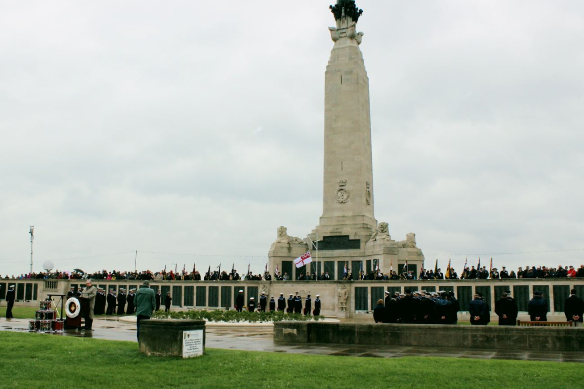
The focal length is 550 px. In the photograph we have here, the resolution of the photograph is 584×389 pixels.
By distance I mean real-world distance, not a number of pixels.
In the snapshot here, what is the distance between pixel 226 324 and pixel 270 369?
628 inches

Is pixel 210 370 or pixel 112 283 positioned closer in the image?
pixel 210 370

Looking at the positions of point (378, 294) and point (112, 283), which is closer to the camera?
point (378, 294)

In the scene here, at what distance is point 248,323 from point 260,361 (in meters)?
16.1

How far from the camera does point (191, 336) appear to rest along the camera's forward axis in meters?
10.9

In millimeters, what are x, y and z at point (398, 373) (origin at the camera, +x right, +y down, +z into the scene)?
(1838, 3096, 9544)

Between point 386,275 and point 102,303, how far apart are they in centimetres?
1888

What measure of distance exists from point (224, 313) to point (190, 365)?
18.1m

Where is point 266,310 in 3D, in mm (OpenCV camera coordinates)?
(-1814, 8230, 38875)

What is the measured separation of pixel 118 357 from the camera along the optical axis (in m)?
10.6

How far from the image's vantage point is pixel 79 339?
13.3 meters

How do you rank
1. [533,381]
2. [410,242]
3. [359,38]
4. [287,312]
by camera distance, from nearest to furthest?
1. [533,381]
2. [287,312]
3. [410,242]
4. [359,38]

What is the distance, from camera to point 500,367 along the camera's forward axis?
10089mm

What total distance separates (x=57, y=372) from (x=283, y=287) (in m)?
29.7

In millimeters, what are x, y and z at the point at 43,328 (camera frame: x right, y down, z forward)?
(-8251, 4462, 17846)

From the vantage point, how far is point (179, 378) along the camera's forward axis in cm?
907

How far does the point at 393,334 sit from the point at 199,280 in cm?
2845

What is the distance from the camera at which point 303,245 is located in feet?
144

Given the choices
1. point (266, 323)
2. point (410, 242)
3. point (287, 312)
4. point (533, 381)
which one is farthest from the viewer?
point (410, 242)

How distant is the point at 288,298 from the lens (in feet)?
118

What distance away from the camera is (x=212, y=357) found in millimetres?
10868

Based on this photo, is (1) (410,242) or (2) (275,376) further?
(1) (410,242)

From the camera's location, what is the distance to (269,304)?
3848 cm
